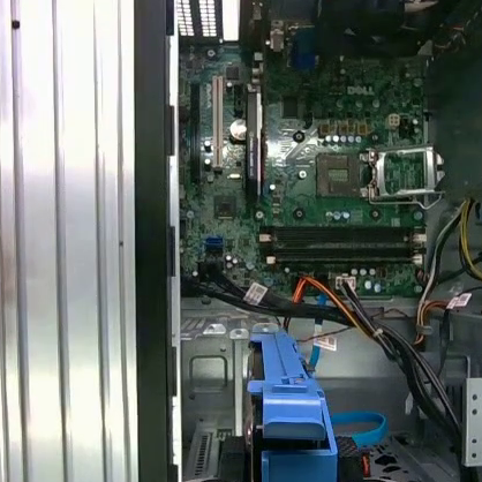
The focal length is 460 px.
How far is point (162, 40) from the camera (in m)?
0.281
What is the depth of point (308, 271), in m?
0.437
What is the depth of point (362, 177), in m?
0.447
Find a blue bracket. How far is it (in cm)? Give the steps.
Pixel: (299, 475)
Edges: (264, 443), (333, 437)
Size in pixels = sqrt((333 - 264)**2 + (443 - 437)**2) = 69 px
True size ~ 2.0 cm
Depth = focal length * true size / size in pixels = 460 * 2.0 / 69 = 13.3 cm
